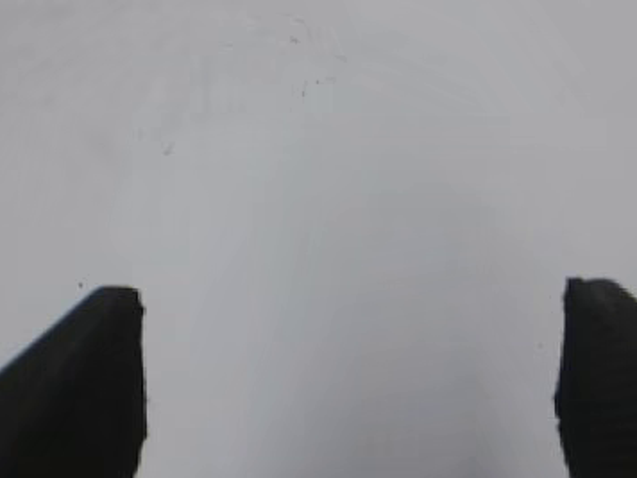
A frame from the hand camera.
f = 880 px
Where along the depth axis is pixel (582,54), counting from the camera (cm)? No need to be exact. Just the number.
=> 47
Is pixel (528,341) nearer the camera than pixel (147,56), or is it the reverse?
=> pixel (528,341)
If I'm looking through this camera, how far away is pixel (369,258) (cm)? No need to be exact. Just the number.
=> 40
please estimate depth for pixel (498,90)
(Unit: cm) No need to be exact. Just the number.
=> 46
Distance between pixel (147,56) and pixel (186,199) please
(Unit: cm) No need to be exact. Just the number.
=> 10
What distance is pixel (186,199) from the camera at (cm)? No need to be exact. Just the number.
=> 42
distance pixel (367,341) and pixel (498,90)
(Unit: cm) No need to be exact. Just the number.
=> 16
